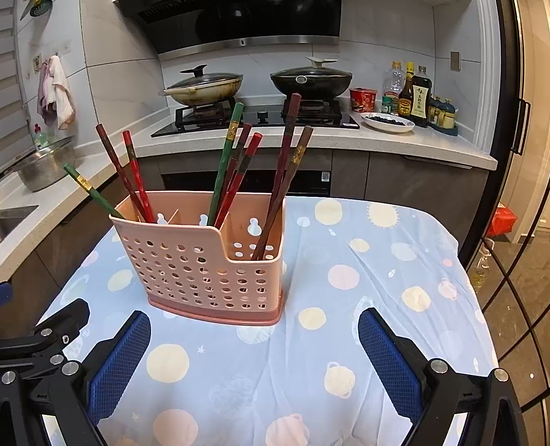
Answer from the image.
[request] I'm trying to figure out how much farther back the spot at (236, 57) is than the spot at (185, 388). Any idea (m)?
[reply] 0.873 m
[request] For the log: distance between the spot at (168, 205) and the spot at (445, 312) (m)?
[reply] 0.397 m
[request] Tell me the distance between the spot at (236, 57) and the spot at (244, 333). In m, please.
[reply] 1.271 m
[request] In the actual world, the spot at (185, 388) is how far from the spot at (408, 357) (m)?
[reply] 0.247 m
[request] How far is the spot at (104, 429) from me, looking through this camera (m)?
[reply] 0.162 m
